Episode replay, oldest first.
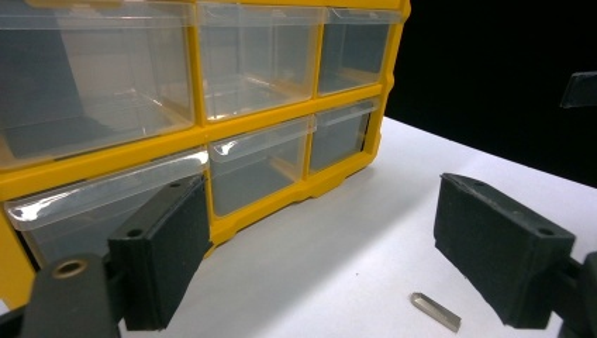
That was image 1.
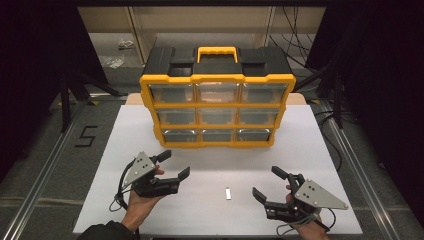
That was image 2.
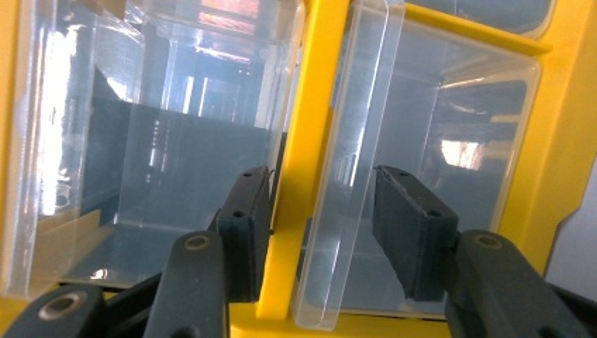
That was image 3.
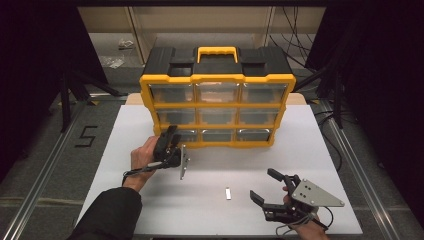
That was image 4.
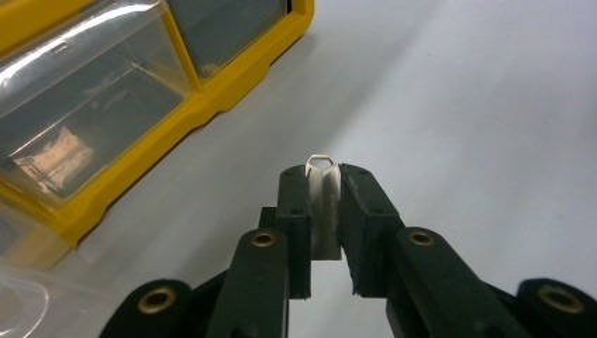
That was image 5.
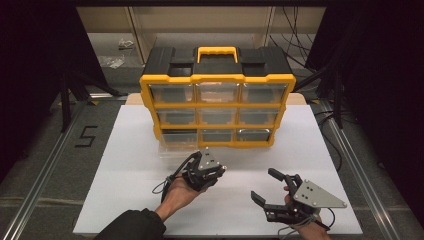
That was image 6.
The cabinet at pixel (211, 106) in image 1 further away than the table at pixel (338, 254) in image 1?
no
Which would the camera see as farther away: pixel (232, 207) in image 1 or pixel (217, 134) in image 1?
Pixel (232, 207) in image 1, by depth.
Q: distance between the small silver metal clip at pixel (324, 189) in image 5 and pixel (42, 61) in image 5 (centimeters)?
Somewhere around 13.5 cm.
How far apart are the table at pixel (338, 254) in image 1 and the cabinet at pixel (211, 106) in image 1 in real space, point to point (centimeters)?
I get 17.6 cm.
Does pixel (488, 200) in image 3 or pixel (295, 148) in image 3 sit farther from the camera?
I think pixel (488, 200) in image 3.
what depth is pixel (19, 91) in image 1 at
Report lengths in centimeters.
Close to 15.0 cm.
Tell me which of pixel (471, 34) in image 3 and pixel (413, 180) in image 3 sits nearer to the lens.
Pixel (413, 180) in image 3 sits closer.
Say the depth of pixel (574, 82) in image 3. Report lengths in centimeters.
That's 11.1 cm.
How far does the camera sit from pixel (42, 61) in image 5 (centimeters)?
Around 13.1 cm.
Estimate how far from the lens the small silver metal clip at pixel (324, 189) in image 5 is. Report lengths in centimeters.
9.4 cm, roughly.
